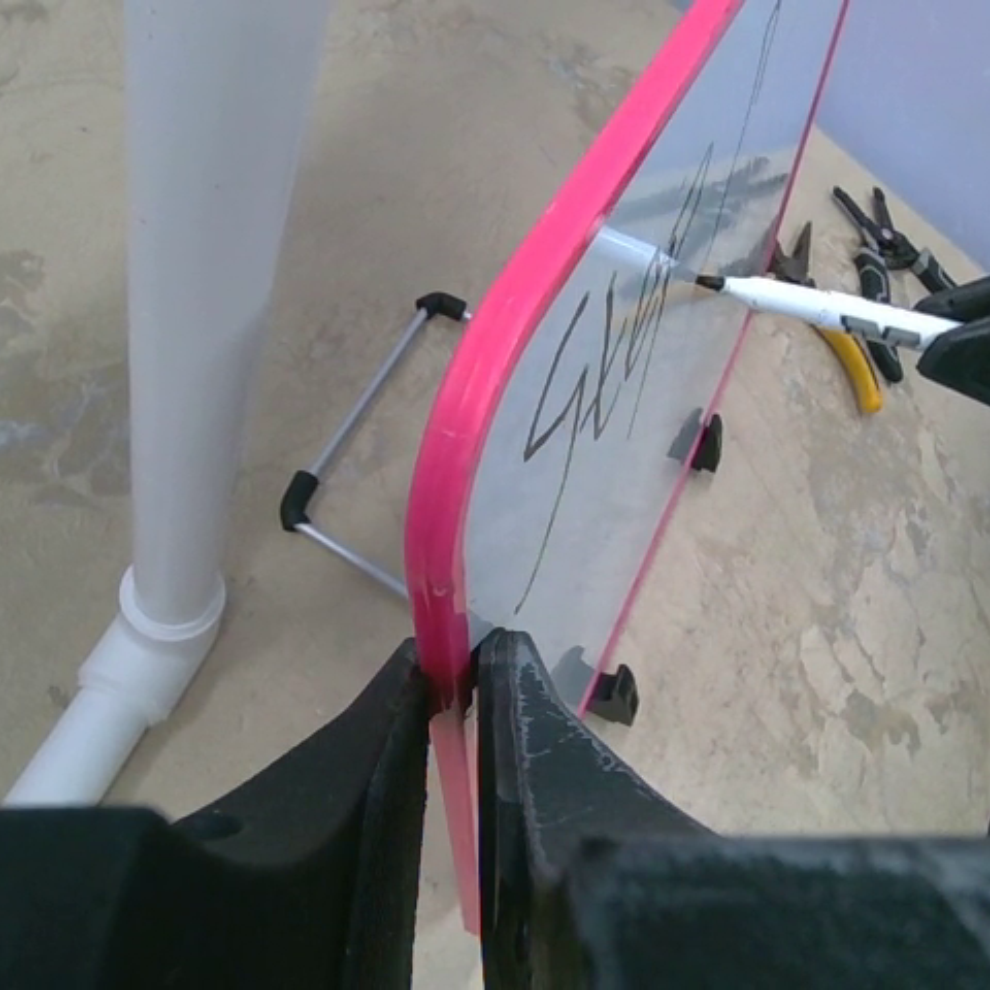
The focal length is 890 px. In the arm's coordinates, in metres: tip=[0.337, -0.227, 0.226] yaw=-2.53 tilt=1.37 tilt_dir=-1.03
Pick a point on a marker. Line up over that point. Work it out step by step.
Marker: pixel (834, 310)
Spot straight below the gripper: (469, 648)
Gap right in the picture ≈ 0.098 m
Gap up in the picture ≈ 0.107 m
Picture right, in the arm's axes = (cos(yaw), sin(yaw)) = (cos(-2.53), sin(-2.53)) = (-0.819, -0.574)
Picture up, in the arm's axes = (-sin(yaw), cos(yaw)) = (0.574, -0.819)
Move = gap right × picture right + gap up × picture up = 0.098 × (-0.819, -0.574) + 0.107 × (0.574, -0.819) = (-0.019, -0.144) m
Target = tip + move = (0.337, -0.227) + (-0.019, -0.144) = (0.318, -0.371) m
Distance to move = √((-0.019)² + (-0.144)²) = 0.145 m
Lined up to begin with (within 0.02 m)? 0.145 ≥ 0.02, so no
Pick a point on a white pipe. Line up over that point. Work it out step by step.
White pipe: pixel (221, 52)
Spot straight below the gripper: (469, 648)
Gap right in the picture ≈ -0.052 m
Gap up in the picture ≈ 0.058 m
Picture right, in the arm's axes = (cos(yaw), sin(yaw)) = (cos(-2.53), sin(-2.53)) = (-0.819, -0.574)
Picture up, in the arm's axes = (-sin(yaw), cos(yaw)) = (0.574, -0.819)
Move = gap right × picture right + gap up × picture up = -0.052 × (-0.819, -0.574) + 0.058 × (0.574, -0.819) = (0.076, -0.018) m
Target = tip + move = (0.337, -0.227) + (0.076, -0.018) = (0.413, -0.245) m
Distance to move = √(0.076² + (-0.018)²) = 0.078 m
Lined up to begin with (within 0.02 m)? 0.078 ≥ 0.02, so no
